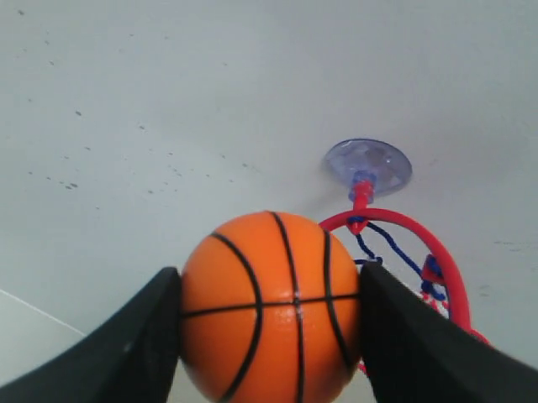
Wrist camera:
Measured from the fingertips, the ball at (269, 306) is 2.4 cm away.
